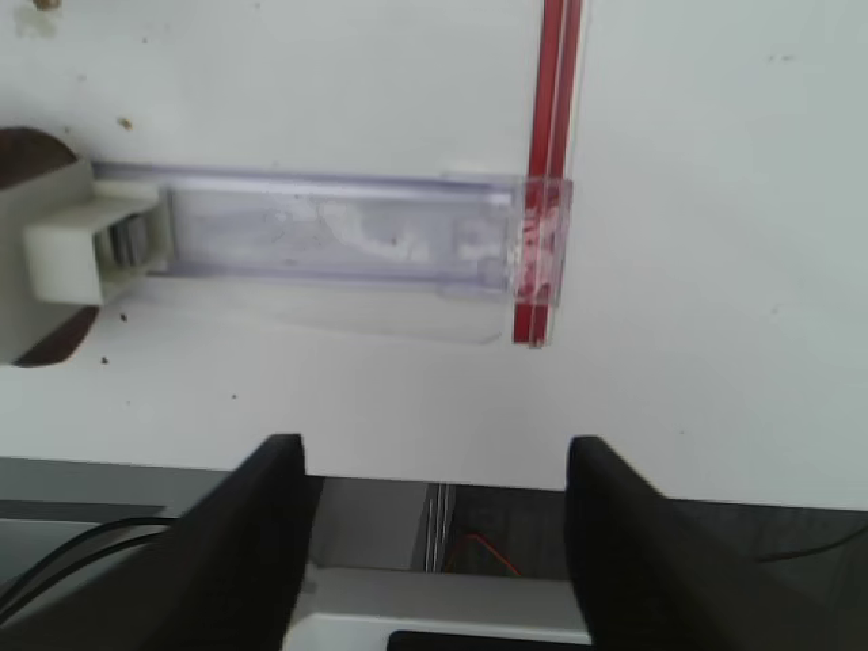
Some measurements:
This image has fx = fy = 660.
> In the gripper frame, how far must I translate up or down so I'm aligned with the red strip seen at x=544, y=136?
It's 5.0 centimetres up in the gripper's frame.
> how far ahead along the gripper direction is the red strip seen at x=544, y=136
About 9.1 centimetres, forward only.
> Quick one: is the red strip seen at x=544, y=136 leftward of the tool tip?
no
